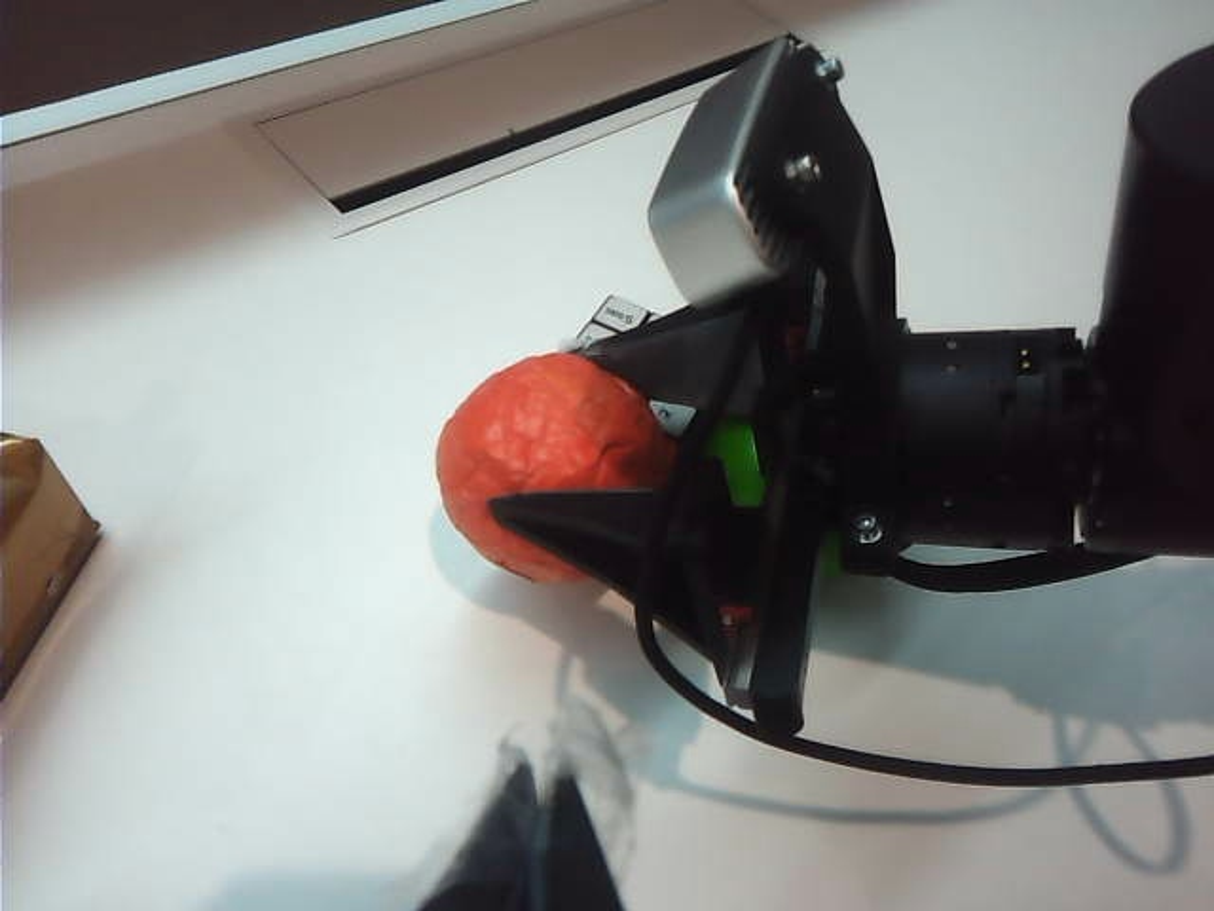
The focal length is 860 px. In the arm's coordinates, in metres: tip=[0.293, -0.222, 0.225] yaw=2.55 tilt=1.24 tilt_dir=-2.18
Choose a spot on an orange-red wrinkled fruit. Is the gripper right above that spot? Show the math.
Orange-red wrinkled fruit: at (551, 422)
Going straight down, the gripper lands: below the image
Offset right in the image ≈ -0.008 m
Offset up in the image ≈ 0.143 m
Image right, in the arm's axes = (cos(yaw), sin(yaw)) = (cos(2.55), sin(2.55)) = (-0.830, 0.558)
Image up, in the arm's axes = (-sin(yaw), cos(yaw)) = (-0.558, -0.830)
Move = offset right * image right + offset up * image up = -0.008 * (-0.830, 0.558) + 0.143 * (-0.558, -0.830) = (-0.073, -0.123) m
Target = tip + move = (0.293, -0.222) + (-0.073, -0.123) = (0.220, -0.345) m
Distance to move = sqrt((-0.073)^2 + (-0.123)^2) = 0.143 m
Lined up (within 0.02 m)? 0.143 >= 0.02, so no
